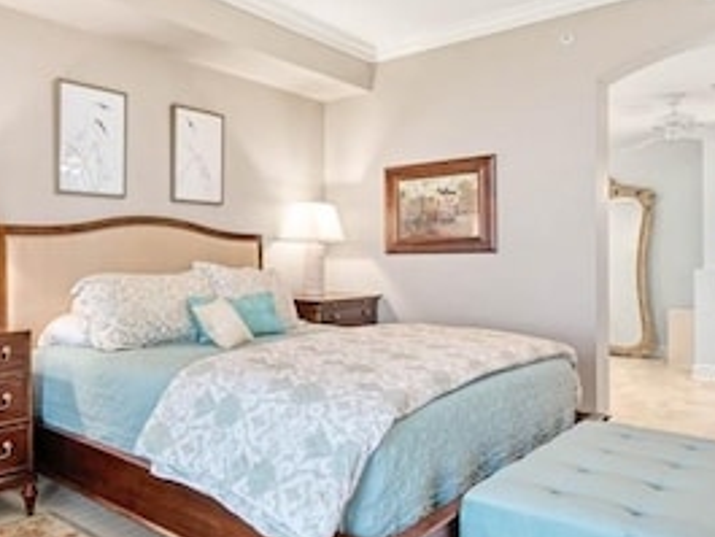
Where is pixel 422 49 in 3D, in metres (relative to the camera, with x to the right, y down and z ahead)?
(0.40, -1.65, 5.16)

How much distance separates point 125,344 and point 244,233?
195 centimetres

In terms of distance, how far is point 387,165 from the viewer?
5.34 meters

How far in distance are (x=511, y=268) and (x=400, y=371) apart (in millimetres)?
2505

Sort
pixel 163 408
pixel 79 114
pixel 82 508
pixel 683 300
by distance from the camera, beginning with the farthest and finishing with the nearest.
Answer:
1. pixel 683 300
2. pixel 79 114
3. pixel 82 508
4. pixel 163 408

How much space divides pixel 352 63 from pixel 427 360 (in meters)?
3.04

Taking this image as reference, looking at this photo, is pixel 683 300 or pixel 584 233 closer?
pixel 584 233

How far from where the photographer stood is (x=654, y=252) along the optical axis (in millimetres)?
9038

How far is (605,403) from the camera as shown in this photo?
474cm

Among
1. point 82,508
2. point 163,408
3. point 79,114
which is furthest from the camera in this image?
point 79,114

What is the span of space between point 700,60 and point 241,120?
3.40 metres

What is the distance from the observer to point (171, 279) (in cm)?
346

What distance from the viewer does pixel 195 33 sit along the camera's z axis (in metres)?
3.70

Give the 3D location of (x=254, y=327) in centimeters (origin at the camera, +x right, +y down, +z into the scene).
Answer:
(-59, 32, 353)

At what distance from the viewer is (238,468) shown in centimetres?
220

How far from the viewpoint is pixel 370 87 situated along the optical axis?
539cm

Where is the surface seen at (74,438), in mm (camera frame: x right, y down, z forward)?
(-1336, 800, 2847)

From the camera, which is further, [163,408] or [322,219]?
[322,219]

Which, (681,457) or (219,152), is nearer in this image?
(681,457)

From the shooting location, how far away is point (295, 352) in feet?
9.52

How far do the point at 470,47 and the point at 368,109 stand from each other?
89 cm

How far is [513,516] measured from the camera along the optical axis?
215 centimetres

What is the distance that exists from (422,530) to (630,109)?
19.3ft
